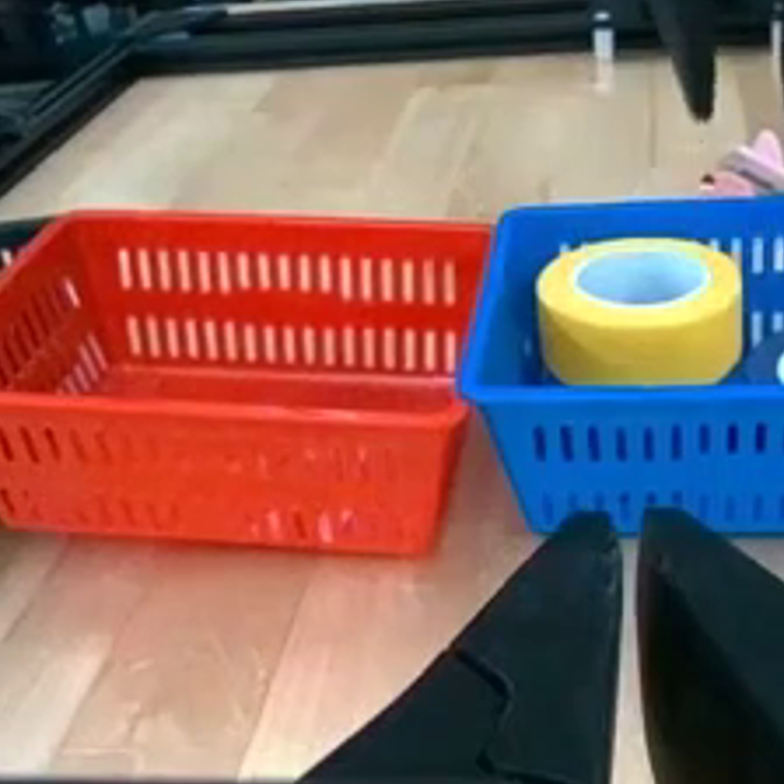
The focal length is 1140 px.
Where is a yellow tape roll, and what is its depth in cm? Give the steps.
Location: (642, 313)
Edges: (537, 311), (740, 311)
Apparent size = 740 - 537 = 203 px
True size ≈ 5.9 cm
Depth = focal length × true size / apparent size = 1140 × 5.9 / 203 = 33.1 cm
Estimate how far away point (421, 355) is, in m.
0.396
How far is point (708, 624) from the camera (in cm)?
7.9
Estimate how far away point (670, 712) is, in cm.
8.7
